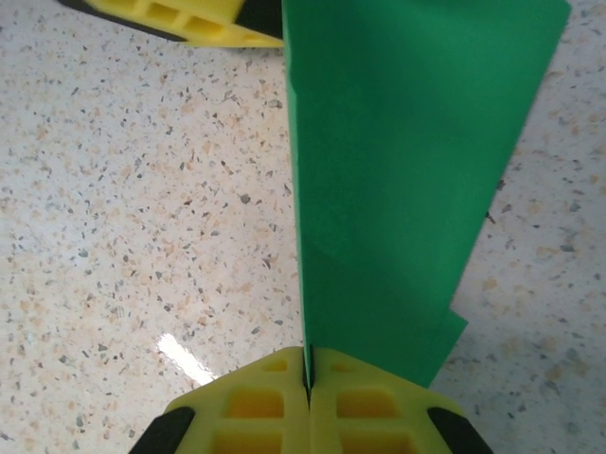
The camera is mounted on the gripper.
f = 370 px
TCP to the green paper at pixel (411, 92) along tool axis - 2.3 inches.
the green paper at pixel (411, 92) offset left or right of the fingertips - 1.3 inches to the right.
vertical TCP jog to the green paper at pixel (411, 92) in wrist frame - 2.4 inches up.
